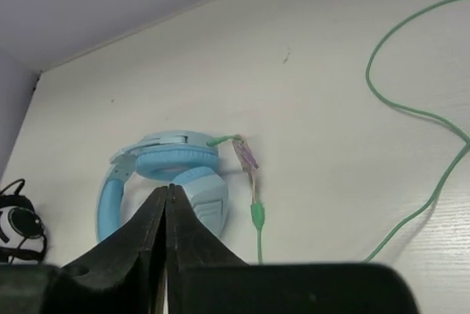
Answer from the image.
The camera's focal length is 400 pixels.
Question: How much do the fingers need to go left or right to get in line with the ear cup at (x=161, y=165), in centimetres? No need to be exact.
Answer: Left 2 cm

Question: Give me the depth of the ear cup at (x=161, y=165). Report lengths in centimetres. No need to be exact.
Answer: Approx. 48 cm

